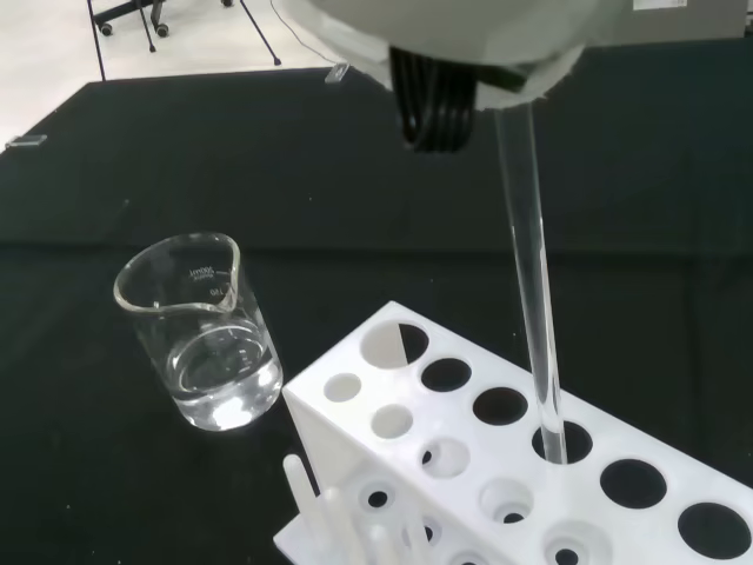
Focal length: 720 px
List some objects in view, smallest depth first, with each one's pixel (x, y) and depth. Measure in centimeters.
- white test tube rack: [419, 440], 27.9 cm
- clear glass beaker: [190, 303], 43.1 cm

